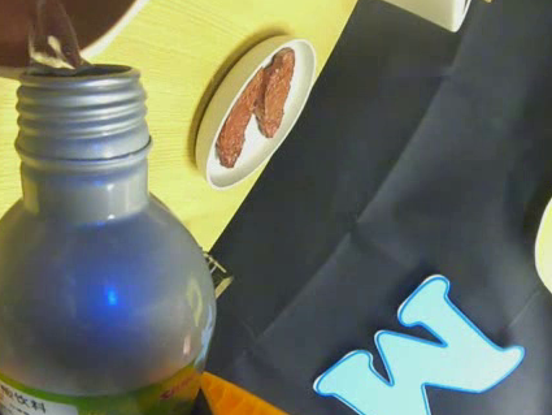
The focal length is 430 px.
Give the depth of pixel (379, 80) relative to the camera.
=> 62.5 centimeters
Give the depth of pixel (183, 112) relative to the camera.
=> 36.8 centimeters
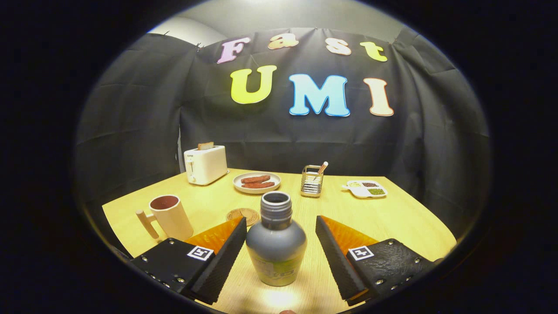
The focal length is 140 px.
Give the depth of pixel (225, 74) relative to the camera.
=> 72.0 centimeters
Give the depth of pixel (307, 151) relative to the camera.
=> 70.3 centimeters
